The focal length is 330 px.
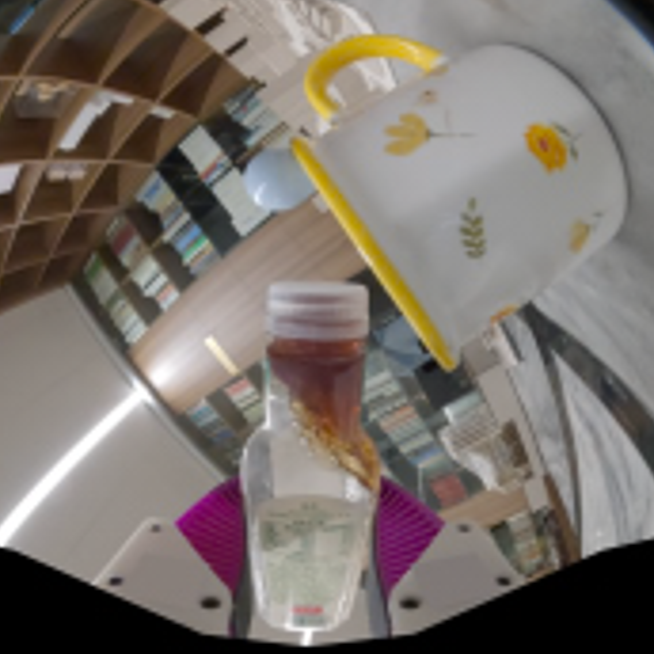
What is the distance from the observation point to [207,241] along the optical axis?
88.58 inches

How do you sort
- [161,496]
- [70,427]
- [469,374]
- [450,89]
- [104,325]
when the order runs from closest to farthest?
1. [450,89]
2. [469,374]
3. [70,427]
4. [161,496]
5. [104,325]

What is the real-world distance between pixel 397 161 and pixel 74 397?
3.013 meters

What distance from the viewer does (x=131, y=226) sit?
2268 millimetres

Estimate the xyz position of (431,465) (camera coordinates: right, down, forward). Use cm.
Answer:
(94.2, 121.1, 266.4)

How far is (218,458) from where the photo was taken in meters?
2.967

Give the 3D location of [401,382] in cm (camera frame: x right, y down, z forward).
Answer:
(55.9, 40.7, 243.1)

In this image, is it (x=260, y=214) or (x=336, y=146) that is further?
(x=260, y=214)

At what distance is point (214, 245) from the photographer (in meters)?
2.271

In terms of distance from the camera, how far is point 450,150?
7.1 cm

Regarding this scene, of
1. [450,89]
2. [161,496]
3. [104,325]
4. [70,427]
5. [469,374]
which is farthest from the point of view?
[104,325]

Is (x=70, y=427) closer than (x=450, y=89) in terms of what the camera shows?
No

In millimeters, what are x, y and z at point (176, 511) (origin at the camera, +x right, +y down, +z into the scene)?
(-1297, 1600, 2357)

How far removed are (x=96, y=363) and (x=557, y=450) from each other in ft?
10.691

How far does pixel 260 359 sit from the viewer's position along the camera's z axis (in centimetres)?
250.1

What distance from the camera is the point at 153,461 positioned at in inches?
97.57

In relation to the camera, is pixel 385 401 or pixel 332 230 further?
pixel 385 401

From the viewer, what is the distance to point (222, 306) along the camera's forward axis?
2397mm

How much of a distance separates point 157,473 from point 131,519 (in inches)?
21.79

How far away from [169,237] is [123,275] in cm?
69.5

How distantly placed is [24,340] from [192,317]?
1.575m

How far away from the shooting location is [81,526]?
1.525 meters

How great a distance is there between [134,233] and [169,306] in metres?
0.677
